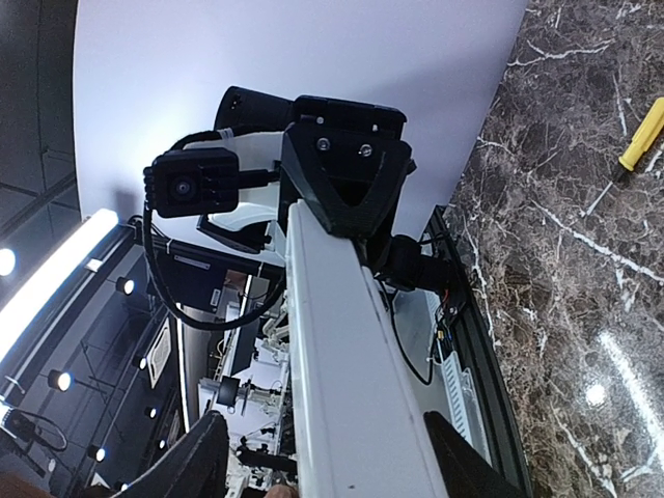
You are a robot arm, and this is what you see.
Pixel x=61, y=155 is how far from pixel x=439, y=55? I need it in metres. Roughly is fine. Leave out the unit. 3.23
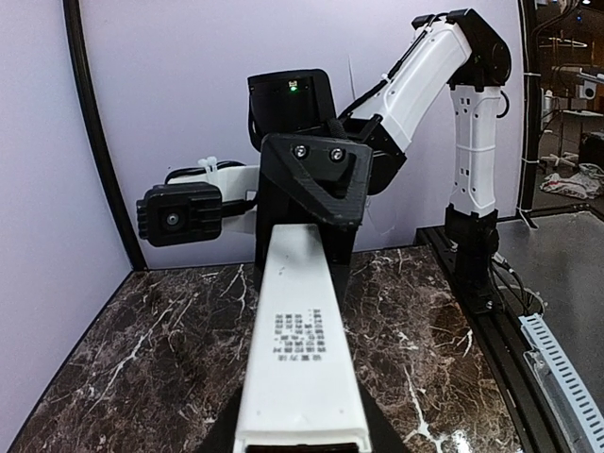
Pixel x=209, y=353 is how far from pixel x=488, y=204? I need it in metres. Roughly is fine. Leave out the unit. 0.49
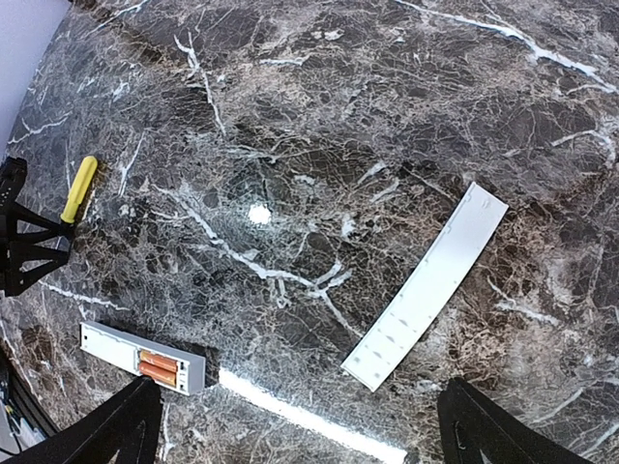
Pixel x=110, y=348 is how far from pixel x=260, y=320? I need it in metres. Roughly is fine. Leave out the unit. 0.15
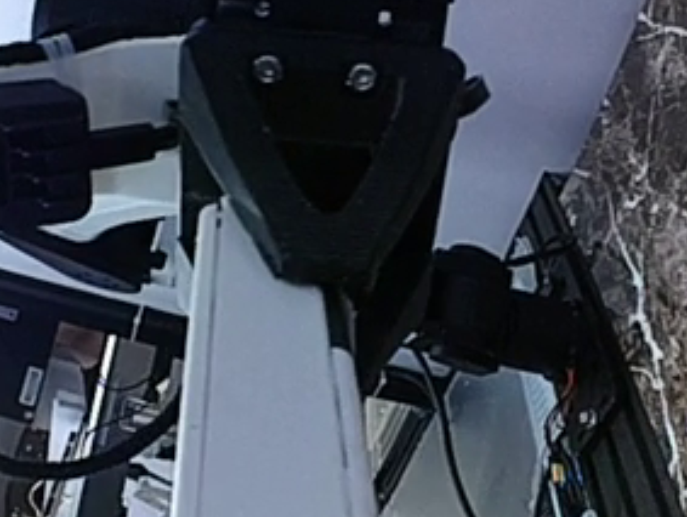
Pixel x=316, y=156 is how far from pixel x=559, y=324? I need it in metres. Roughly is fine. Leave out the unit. 0.48
